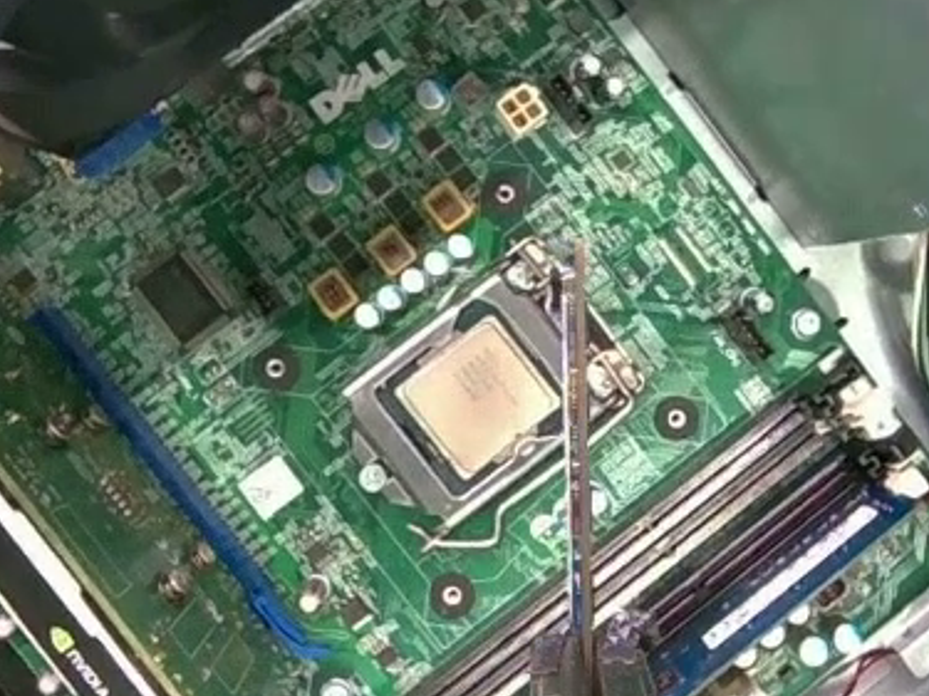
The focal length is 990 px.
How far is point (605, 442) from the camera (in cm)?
26.1
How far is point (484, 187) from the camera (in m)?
0.259
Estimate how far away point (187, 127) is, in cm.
25.4
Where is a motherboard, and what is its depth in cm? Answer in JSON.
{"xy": [209, 390], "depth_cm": 25.4}
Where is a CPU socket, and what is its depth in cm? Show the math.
Pixel: (462, 407)
Edges: (423, 327), (531, 474)
Apparent size = √((531 - 423)² + (474 - 327)²) = 182 px
Actual size ≈ 4.7 cm
Distance from the camera = focal length · actual size / apparent size = 990 · 4.7 / 182 = 25.6 cm
